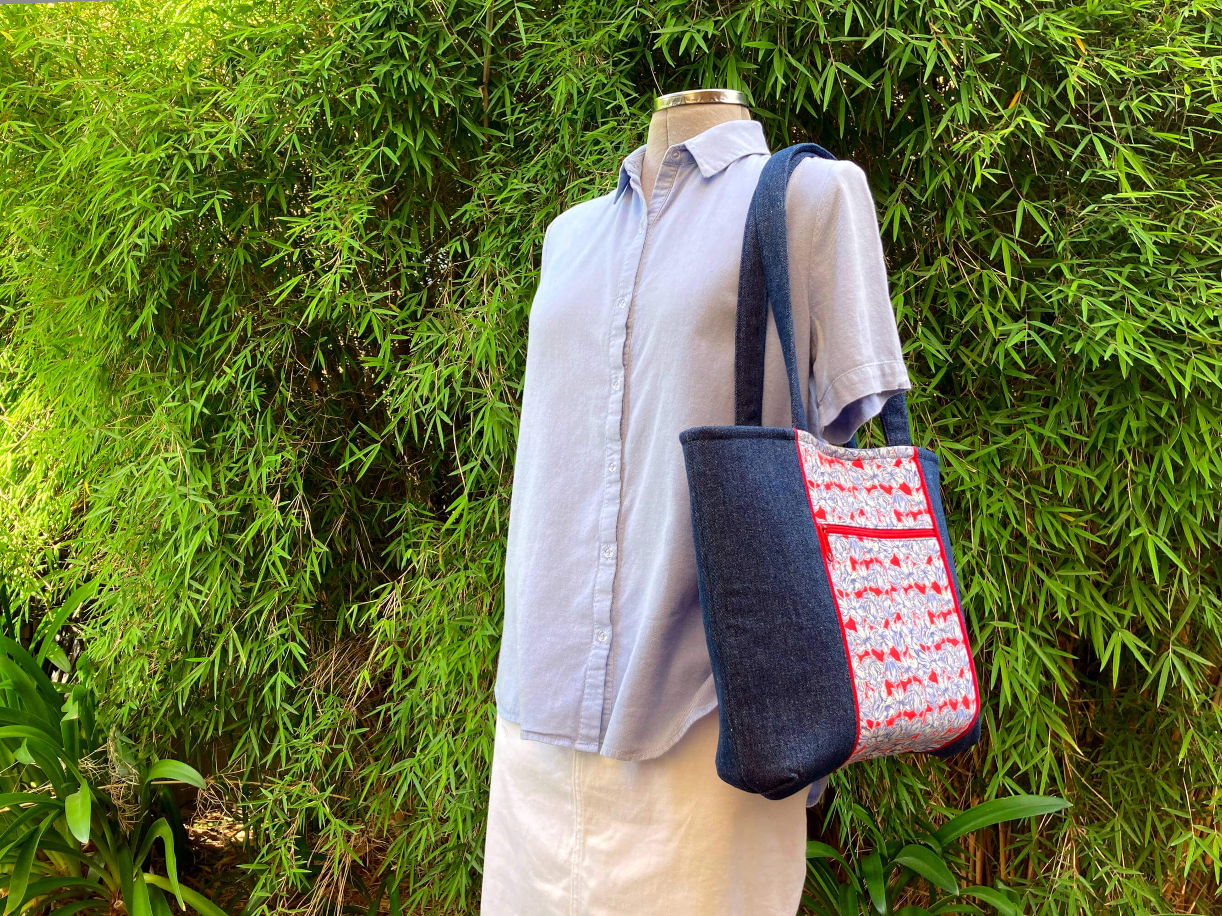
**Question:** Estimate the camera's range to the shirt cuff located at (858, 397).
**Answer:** roughly 4.1 feet

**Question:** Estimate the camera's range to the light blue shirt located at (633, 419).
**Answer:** roughly 4.5 feet

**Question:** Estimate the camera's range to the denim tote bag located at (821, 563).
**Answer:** roughly 3.8 feet

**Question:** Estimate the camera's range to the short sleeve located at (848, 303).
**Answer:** roughly 4.1 feet

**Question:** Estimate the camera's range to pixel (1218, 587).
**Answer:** roughly 6.5 feet

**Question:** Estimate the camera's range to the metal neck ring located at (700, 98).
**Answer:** roughly 4.8 feet

